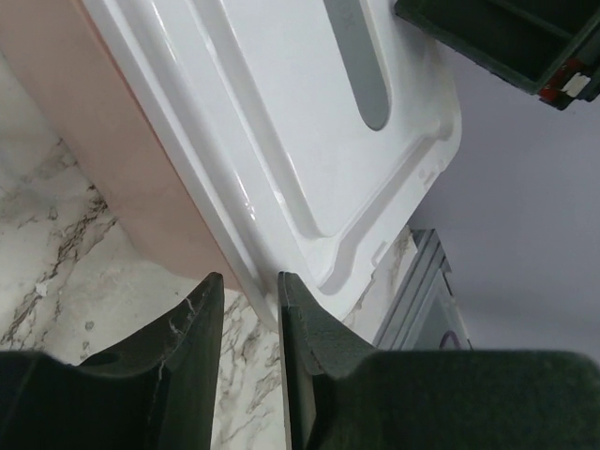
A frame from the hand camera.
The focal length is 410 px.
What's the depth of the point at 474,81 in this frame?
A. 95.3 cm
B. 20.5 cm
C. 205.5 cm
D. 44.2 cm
D.
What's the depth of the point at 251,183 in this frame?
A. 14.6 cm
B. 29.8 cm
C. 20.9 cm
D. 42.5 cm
A.
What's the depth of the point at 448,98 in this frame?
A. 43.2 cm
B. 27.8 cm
B.
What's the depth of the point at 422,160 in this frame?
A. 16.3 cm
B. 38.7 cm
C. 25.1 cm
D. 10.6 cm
C.
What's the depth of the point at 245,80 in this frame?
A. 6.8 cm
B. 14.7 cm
B.
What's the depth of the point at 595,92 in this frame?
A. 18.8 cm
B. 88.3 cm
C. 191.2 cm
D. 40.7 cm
A.
